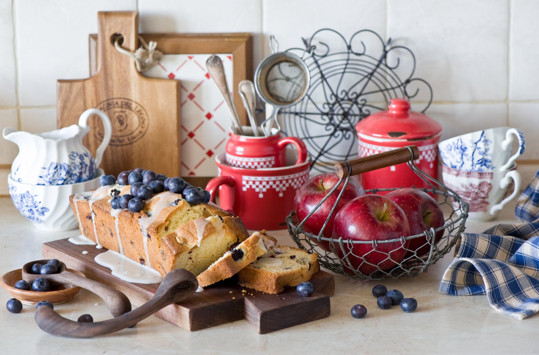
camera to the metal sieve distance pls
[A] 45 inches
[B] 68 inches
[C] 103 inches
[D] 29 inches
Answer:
A
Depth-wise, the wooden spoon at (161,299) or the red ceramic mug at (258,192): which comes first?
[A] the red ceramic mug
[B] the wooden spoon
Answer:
B
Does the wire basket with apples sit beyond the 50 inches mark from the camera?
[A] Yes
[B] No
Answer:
B
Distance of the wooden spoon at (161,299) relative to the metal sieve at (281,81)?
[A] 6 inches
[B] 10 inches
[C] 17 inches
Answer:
C
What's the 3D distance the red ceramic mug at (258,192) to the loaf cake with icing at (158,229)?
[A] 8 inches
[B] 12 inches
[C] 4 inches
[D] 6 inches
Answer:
A
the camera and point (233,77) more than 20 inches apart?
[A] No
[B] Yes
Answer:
B
